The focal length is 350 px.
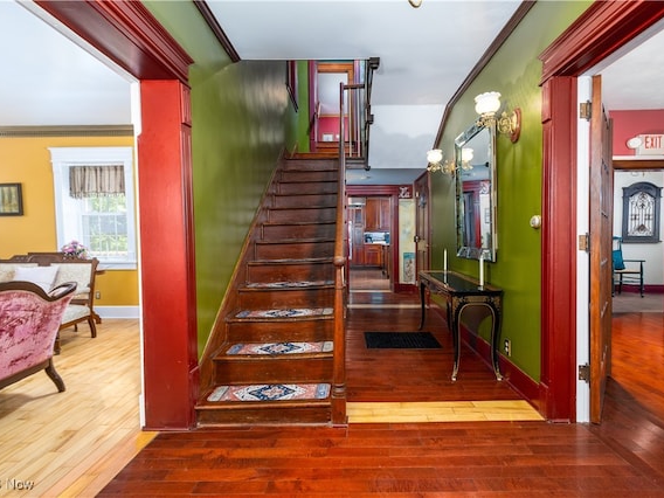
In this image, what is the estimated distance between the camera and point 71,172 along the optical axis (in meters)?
5.14

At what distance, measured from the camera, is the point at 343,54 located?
9.10 feet

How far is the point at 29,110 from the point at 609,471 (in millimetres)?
6336

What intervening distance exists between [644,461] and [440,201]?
137 inches

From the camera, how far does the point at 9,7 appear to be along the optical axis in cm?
237

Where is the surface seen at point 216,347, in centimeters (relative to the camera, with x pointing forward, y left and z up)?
(246, 80, -69)

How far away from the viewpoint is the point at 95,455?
1900 mm

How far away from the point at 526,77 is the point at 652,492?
7.63 ft

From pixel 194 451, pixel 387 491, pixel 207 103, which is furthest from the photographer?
pixel 207 103

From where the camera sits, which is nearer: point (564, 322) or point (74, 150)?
point (564, 322)

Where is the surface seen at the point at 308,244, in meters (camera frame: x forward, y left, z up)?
(3.44, 0.23, 0.04)

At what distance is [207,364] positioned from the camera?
229cm

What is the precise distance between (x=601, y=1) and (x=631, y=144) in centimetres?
399

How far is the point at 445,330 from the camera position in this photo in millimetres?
4092

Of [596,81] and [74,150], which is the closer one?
[596,81]

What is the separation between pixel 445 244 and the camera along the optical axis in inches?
174

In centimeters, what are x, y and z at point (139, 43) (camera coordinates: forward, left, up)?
(162, 88, 94)

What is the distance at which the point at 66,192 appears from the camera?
5135 millimetres

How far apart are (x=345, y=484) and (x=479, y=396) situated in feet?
4.12

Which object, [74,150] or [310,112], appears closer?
[74,150]

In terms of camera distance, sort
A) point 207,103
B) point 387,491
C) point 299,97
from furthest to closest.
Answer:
point 299,97 → point 207,103 → point 387,491

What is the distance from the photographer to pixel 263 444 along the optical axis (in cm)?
191

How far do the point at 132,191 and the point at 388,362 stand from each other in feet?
14.1
